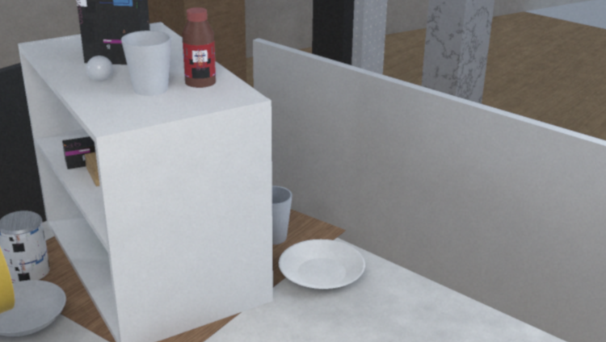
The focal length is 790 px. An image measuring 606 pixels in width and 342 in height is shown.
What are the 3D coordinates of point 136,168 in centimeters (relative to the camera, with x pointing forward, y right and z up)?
(110.3, -23.2, 0.4)

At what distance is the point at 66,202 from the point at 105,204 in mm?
484

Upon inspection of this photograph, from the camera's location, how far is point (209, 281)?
1256 mm

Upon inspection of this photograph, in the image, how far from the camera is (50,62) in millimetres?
1304

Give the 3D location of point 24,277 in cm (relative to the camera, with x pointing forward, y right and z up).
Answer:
(137.1, -48.2, -18.4)

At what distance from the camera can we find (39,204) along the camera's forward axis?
1.83 metres

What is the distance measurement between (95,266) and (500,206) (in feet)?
2.62

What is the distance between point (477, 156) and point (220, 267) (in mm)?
614

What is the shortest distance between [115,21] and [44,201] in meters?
0.44

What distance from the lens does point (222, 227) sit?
4.019 feet

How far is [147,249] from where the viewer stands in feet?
3.84

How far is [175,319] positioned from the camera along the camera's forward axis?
125.3cm

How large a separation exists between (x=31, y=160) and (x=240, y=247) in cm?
73.7

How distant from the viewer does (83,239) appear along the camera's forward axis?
1488 mm

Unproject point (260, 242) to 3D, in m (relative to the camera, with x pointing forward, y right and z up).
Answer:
(1.278, -0.069, -0.116)

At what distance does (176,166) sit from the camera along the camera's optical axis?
3.725ft

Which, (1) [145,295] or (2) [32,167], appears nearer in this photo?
(1) [145,295]

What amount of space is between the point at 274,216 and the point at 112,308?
336mm

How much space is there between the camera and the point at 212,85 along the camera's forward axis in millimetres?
1222
